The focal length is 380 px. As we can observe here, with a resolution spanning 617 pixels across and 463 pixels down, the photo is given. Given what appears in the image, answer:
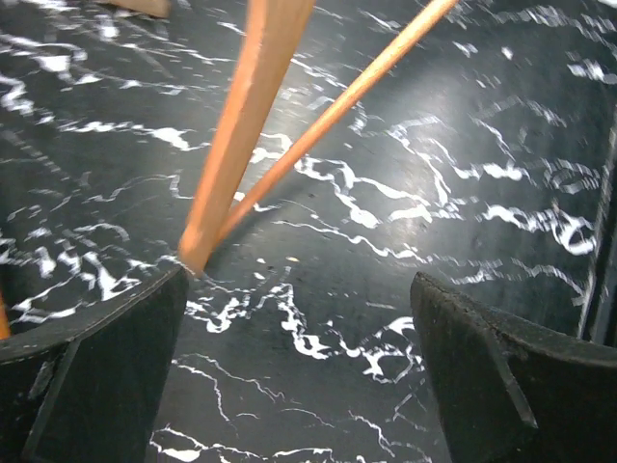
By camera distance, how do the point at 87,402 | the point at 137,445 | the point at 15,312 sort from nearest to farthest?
the point at 87,402 → the point at 137,445 → the point at 15,312

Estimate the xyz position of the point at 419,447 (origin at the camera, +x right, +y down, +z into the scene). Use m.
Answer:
(0.091, 0.164, 0.289)

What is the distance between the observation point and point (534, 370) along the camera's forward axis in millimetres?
71

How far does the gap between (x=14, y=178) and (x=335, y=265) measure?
0.257 meters

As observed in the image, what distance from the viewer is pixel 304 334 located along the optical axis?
11.41 inches

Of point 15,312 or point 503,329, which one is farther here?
point 15,312

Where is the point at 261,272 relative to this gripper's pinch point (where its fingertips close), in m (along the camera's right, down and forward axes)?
(-0.029, 0.011, 0.142)

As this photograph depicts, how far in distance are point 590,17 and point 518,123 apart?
108mm

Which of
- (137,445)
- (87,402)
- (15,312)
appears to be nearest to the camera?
(87,402)

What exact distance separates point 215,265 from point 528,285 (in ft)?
0.807

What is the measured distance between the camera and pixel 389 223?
0.968 feet

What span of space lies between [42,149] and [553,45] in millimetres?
416

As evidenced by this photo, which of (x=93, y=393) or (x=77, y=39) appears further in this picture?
(x=77, y=39)

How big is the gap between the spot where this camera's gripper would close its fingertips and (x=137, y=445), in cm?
7.5

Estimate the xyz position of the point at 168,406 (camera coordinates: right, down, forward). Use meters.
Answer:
(-0.101, 0.131, 0.285)

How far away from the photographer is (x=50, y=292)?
28.6cm

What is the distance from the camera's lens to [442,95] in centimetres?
30.0

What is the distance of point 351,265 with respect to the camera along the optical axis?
29.3cm

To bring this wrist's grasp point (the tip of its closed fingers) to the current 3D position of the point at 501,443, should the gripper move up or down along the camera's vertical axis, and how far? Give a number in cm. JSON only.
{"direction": "down", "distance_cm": 2.8}

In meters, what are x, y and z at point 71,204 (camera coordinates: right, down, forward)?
(-0.177, -0.022, 0.290)

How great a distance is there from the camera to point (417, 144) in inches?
11.75

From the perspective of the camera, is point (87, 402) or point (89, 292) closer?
point (87, 402)

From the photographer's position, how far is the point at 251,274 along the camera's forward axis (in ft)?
0.954

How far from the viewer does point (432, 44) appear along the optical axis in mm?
302

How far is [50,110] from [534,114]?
384 mm

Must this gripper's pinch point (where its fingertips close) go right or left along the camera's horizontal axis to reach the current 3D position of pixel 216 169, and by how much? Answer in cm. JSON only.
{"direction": "left", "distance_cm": 4.0}

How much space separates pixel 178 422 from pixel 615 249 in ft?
1.216
